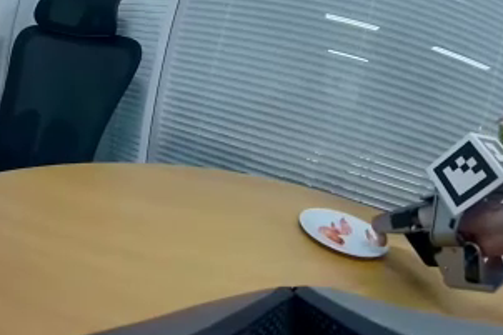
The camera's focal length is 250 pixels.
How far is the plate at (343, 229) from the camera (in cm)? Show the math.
True size ≈ 15.3 cm
Edges: (299, 216), (388, 250)
Size in the image = √((388 - 299)² + (250 - 216)²) = 95 px
Depth = focal length · true size / size in the image = 250 · 15.3 / 95 = 40.3 cm
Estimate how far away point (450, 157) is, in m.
0.239
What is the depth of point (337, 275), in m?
0.283
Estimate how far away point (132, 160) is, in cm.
74.0
